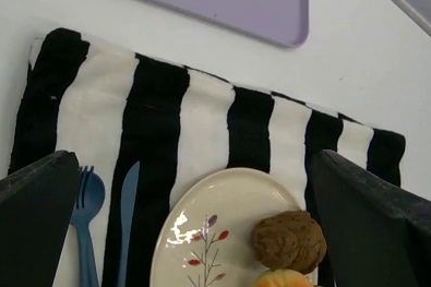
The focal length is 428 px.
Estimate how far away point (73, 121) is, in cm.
35.8
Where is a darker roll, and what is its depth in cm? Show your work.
Pixel: (287, 239)
Edge pixels: (278, 214), (297, 271)
Size in the image = sqrt((297 - 278)^2 + (271 - 214)^2) = 60 px
Actual size: about 5.6 cm
Depth = focal length * actual size / size in the image = 428 * 5.6 / 60 = 39.9 cm
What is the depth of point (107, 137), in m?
0.375
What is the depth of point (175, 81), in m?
0.413
